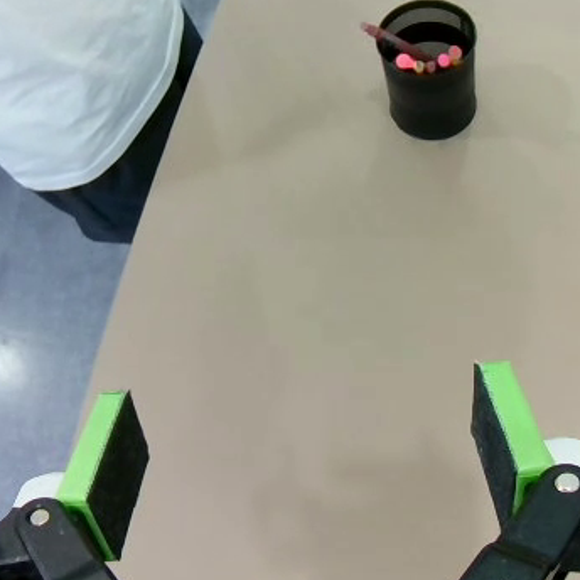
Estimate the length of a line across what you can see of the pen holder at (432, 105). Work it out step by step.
Physical size: about 12.4 cm
Edges: (427, 0), (427, 139)
Size in pixels = 139 - 0 = 139 px
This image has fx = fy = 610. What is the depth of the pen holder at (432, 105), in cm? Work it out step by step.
Depth = focal length * physical size / size in pixels = 610 * 12.4 / 139 = 54.4 cm
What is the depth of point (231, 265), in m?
0.547
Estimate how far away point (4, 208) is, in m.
1.898
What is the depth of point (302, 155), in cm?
57.6
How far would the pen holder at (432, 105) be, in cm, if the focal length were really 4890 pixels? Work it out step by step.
Depth = focal length * physical size / size in pixels = 4890 * 12.4 / 139 = 436.2 cm
